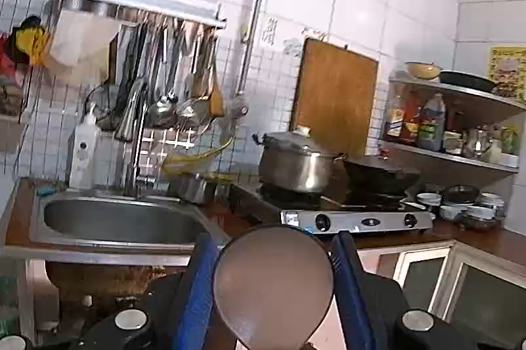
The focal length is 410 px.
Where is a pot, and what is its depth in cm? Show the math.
Location: (296, 164)
Endpoints: (258, 168), (342, 154)
Apparent size = sqrt((342 - 258)^2 + (168 - 154)^2) = 85 px
True size: about 27.7 cm
Distance = focal length * true size / apparent size = 410 * 27.7 / 85 = 133.6 cm
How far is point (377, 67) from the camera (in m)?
1.88
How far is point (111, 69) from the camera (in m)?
1.24
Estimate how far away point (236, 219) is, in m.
1.28
